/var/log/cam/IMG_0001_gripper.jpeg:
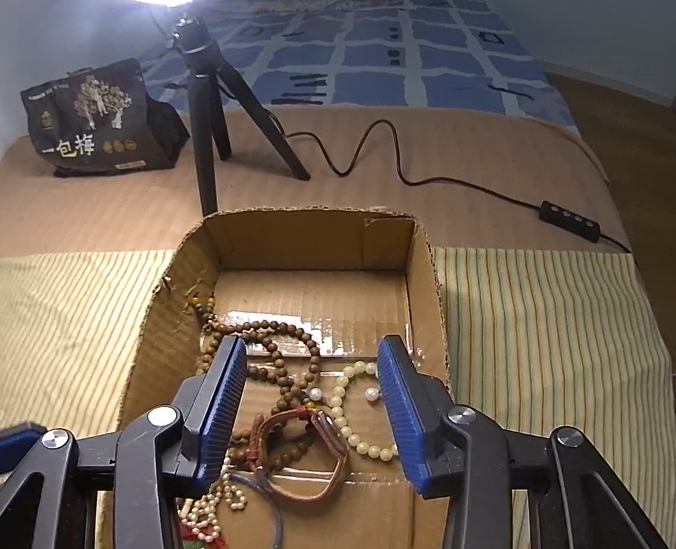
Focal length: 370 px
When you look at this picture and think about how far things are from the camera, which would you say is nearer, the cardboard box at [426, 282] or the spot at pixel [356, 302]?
The nearer one is the cardboard box at [426, 282].
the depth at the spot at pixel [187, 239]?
About 252mm.
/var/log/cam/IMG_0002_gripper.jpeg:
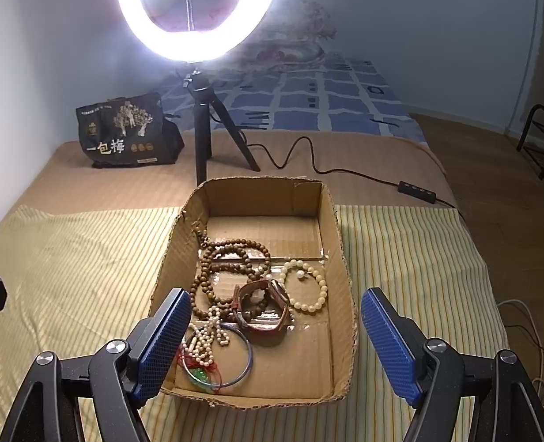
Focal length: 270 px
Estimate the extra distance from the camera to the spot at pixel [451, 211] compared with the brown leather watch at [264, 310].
The gap is 87mm.
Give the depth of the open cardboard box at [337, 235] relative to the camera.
It's roughly 276mm from the lens.
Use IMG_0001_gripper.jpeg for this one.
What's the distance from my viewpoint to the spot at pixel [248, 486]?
201mm.
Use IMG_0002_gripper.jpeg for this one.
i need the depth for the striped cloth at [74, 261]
Roughly 336mm.
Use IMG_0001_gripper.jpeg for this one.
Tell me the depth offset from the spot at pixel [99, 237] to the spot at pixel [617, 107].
Looks like 743mm.
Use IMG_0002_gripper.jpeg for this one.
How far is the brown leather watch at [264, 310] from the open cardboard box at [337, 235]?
The distance is about 110mm.
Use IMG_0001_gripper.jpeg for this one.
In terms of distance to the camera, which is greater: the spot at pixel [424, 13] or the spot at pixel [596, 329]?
The spot at pixel [424, 13] sits farther back.
